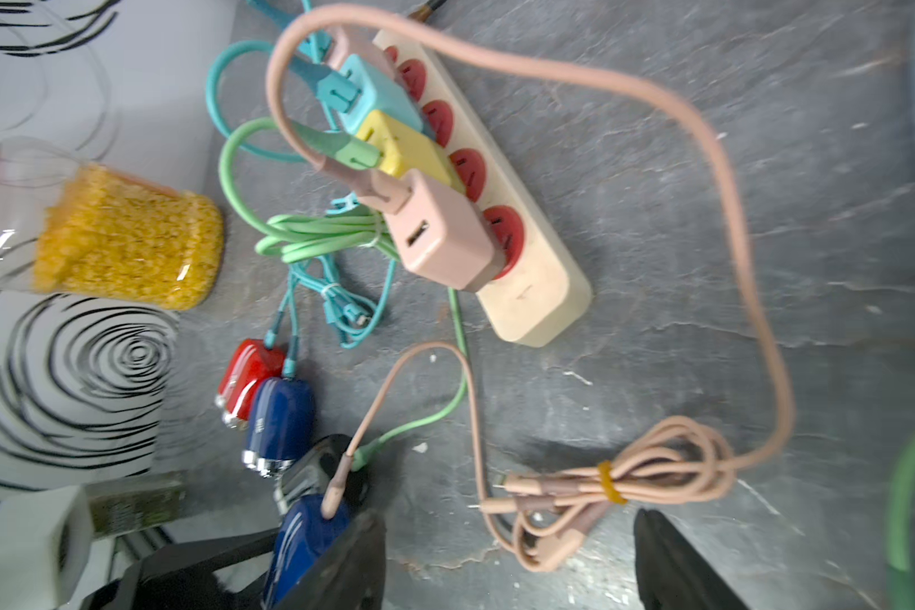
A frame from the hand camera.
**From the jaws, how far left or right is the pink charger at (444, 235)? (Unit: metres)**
0.027m left

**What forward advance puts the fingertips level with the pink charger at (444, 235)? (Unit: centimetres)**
8.2cm

